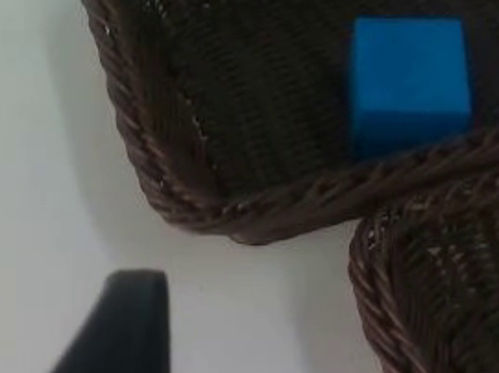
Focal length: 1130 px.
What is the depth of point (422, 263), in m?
0.476
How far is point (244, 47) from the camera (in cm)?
59.4
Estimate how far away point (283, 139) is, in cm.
55.2
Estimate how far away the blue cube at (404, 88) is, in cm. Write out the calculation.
Real size ≈ 5.1 cm
Endpoints: (352, 88), (468, 88)
Size in the image = 468 - 352 = 116 px
Depth = focal length * real size / size in the image = 1130 * 5.1 / 116 = 49.7 cm
